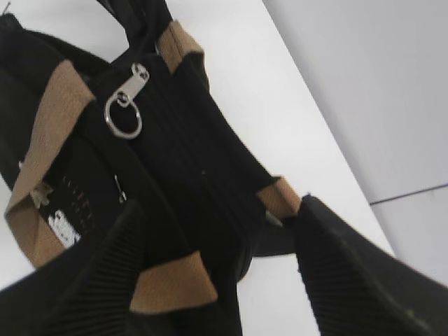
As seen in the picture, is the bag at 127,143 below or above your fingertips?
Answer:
In the picture, the bag at 127,143 is above the fingertips.
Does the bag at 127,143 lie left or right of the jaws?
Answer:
Hmm, left.
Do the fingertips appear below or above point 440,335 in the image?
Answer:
In the image, the fingertips are above point 440,335.
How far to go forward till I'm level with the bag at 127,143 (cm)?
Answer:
7.8 centimetres more.
